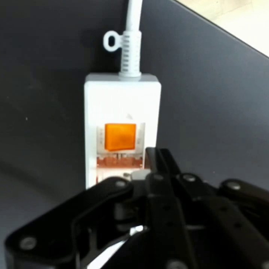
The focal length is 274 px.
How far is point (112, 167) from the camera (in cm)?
18.7
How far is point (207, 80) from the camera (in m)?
0.211
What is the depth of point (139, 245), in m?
0.087
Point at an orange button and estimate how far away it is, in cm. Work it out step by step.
Pixel: (120, 136)
Endpoints: (104, 137), (135, 137)
Apparent size = 135 − 104 = 31 px
Real size ≈ 2.1 cm
Distance from the camera = focal length × real size / apparent size = 274 × 2.1 / 31 = 18.6 cm
